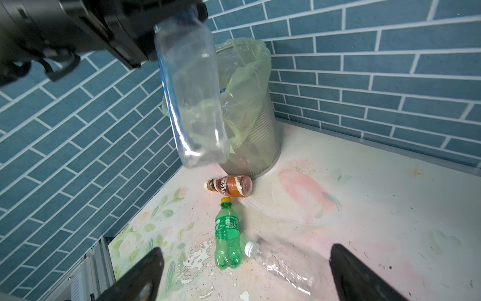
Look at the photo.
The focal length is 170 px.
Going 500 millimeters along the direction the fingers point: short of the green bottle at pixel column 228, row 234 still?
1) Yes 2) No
2) No
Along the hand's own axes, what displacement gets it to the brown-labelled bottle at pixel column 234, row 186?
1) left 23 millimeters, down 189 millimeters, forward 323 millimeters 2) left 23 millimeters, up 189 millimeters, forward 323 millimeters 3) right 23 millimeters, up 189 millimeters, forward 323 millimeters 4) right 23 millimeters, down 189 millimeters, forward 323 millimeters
1) left 23 millimeters, down 189 millimeters, forward 323 millimeters
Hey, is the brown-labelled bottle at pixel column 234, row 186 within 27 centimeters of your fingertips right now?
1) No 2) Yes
1) No
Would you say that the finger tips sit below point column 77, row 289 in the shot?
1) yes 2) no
2) no
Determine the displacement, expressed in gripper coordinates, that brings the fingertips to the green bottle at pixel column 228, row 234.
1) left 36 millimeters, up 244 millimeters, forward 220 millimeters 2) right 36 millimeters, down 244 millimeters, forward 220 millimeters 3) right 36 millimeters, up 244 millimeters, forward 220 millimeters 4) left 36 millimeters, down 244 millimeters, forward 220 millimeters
4) left 36 millimeters, down 244 millimeters, forward 220 millimeters
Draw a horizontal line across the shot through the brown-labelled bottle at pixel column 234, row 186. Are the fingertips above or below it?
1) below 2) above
1) below
